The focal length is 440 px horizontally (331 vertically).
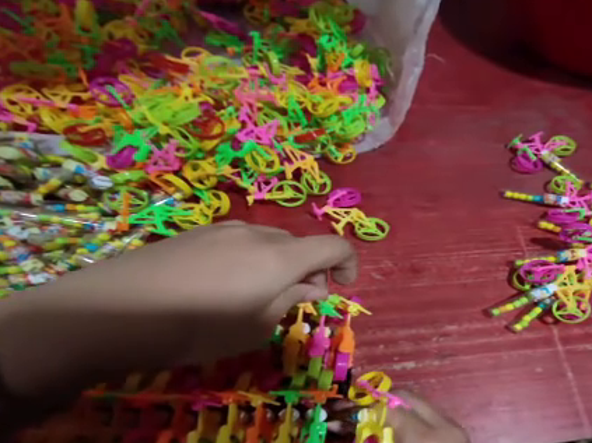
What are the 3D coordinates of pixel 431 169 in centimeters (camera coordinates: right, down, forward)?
(13.8, -7.1, 45.5)

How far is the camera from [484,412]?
280mm

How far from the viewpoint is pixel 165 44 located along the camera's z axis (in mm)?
597

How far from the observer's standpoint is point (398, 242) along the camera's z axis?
15.75 inches

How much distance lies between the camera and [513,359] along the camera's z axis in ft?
1.008

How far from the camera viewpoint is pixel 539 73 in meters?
0.570

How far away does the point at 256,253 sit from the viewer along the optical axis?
198 mm

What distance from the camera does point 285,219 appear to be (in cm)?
43.2

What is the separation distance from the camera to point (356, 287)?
374mm

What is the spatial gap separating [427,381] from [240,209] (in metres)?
0.267

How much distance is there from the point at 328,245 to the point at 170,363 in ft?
0.319

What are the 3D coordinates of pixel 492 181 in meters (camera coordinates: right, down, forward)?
(0.199, -0.058, 0.438)

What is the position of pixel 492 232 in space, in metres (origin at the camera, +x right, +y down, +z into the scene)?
(0.184, 0.009, 0.396)

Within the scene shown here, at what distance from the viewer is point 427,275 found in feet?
1.218

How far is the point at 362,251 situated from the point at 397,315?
85 millimetres
